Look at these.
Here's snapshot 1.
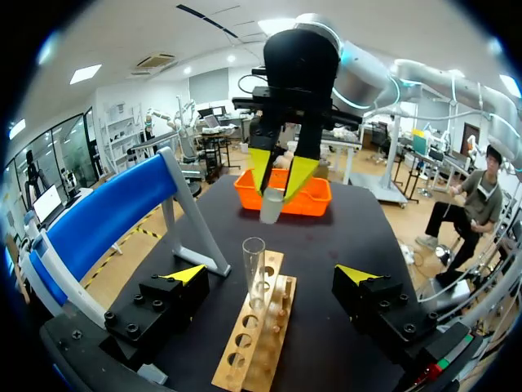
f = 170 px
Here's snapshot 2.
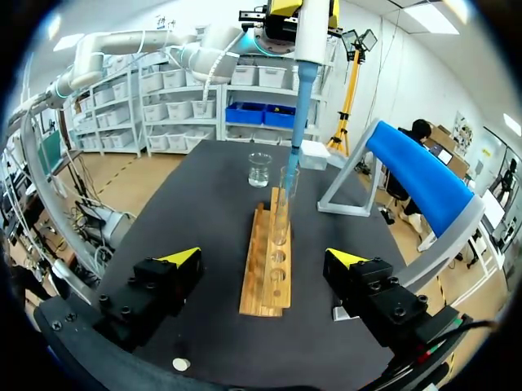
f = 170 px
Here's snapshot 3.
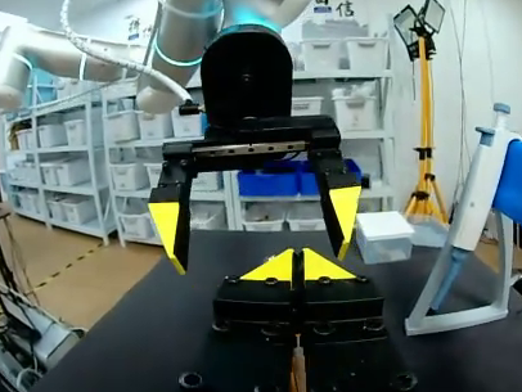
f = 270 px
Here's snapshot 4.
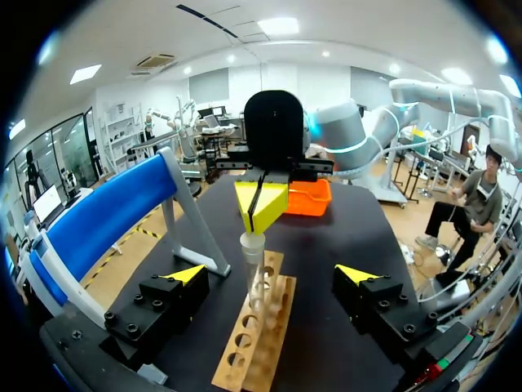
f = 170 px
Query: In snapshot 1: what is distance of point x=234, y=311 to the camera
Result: 10.9 in
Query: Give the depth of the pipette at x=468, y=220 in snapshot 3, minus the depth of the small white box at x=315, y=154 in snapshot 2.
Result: -15.5 in
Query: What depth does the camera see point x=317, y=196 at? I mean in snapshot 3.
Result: 70.6 in
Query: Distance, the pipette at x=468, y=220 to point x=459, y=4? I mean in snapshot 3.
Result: 113.1 in
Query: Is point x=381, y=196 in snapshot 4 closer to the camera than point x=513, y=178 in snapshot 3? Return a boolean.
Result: false
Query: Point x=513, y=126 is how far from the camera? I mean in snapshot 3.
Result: 70.7 in
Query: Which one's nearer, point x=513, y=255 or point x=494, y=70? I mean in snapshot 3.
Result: point x=513, y=255
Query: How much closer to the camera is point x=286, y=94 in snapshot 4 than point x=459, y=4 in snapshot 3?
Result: 56.7 in
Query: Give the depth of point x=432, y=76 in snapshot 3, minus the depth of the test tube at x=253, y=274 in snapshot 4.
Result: 67.8 in
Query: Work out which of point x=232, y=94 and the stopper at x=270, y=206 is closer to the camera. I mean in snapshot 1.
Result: the stopper at x=270, y=206
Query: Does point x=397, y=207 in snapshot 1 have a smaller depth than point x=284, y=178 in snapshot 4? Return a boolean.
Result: false
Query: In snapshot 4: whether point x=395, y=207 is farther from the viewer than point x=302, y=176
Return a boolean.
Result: true
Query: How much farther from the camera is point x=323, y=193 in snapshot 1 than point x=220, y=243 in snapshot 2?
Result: 9.6 in
